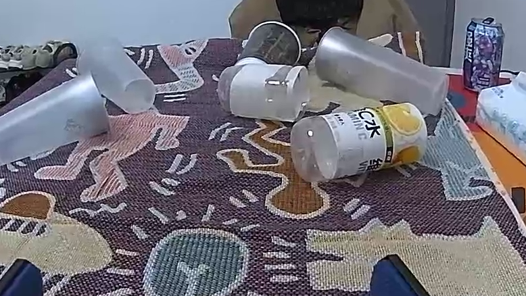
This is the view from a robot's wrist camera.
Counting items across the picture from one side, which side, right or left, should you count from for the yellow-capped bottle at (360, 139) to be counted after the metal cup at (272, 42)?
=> Left
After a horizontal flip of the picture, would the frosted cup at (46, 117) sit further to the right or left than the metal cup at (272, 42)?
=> Right
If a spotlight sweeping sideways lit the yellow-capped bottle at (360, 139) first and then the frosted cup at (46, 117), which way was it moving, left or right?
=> Left
